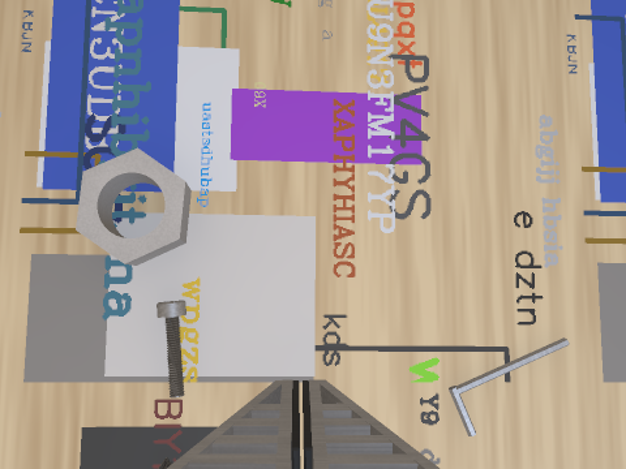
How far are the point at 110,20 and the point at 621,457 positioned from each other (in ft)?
0.78

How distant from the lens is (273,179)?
17.7 cm

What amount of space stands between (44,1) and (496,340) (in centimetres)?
20.1

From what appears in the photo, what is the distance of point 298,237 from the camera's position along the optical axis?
176 mm

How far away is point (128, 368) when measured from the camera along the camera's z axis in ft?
0.54

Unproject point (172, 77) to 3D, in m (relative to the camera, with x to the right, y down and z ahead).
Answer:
(-0.050, -0.056, 0.175)

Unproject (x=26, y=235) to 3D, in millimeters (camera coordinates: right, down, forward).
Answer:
(-98, 0, 164)

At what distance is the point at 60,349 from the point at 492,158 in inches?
6.55

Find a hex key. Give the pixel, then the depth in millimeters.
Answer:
(494, 374), 178 millimeters

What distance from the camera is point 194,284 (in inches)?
6.68

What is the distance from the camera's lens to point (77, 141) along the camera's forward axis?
16.9 cm

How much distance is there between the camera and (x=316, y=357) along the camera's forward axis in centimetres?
17.3

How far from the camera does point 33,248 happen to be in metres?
0.16

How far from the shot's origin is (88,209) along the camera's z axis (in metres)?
0.15

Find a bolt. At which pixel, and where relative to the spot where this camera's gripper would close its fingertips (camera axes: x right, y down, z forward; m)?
[174,343], offset (-0.042, -0.012, 0.024)

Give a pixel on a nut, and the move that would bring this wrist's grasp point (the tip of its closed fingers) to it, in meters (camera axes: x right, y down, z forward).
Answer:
(104, 196), offset (-0.064, -0.061, 0.020)
